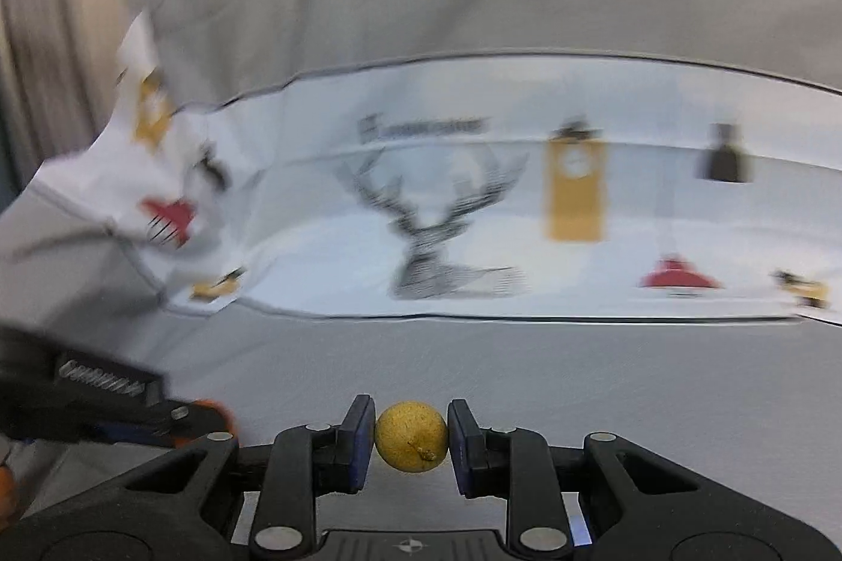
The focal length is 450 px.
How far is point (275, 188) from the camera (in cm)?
49.7
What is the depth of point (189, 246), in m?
0.458
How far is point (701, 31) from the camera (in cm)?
31.9
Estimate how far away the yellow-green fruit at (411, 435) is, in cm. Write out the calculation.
True size: about 2.1 cm
Edge pixels: (411, 401), (411, 472)
Apparent size = 472 - 401 = 71 px
Depth = focal length * true size / apparent size = 450 * 2.1 / 71 = 13.3 cm
